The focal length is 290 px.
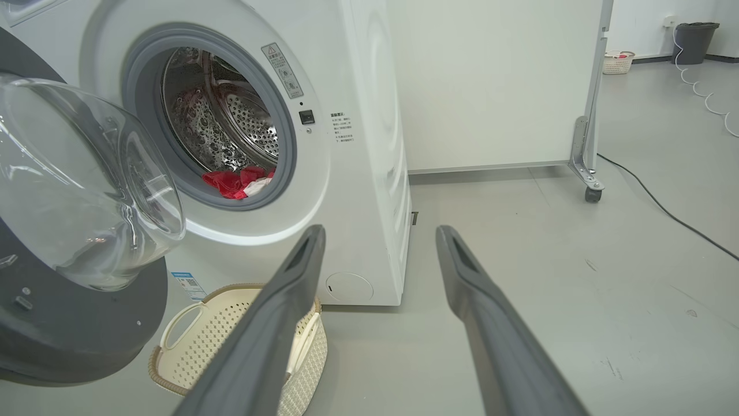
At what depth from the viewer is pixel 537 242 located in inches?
26.78

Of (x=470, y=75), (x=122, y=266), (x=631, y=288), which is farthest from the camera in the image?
(x=470, y=75)

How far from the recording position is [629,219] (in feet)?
2.089

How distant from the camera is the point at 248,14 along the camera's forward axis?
35.5 cm

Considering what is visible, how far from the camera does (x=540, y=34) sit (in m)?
0.747

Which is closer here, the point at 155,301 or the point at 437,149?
the point at 155,301

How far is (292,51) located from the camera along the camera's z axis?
36.3 centimetres

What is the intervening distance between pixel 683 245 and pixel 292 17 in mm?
797

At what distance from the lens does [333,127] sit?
15.94 inches

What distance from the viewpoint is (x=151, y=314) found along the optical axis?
0.394m

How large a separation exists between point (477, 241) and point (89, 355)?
749mm

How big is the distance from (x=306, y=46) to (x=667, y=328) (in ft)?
2.238

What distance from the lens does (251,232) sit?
585 mm

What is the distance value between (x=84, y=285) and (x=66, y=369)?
0.095 meters

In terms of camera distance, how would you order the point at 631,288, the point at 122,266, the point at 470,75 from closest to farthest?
the point at 122,266 → the point at 631,288 → the point at 470,75

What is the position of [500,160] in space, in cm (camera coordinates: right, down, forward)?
(46.4, -24.8, 99.7)

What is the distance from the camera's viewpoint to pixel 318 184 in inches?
18.60

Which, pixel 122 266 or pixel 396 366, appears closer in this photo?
pixel 122 266

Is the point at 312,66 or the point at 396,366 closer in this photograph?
the point at 312,66

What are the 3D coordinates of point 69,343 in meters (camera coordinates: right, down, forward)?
(-0.274, 0.103, 0.247)

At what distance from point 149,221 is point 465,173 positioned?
1003 millimetres

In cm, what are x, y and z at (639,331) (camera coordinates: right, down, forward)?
(43.8, 16.3, 44.3)

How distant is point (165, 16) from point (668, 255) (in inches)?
36.64
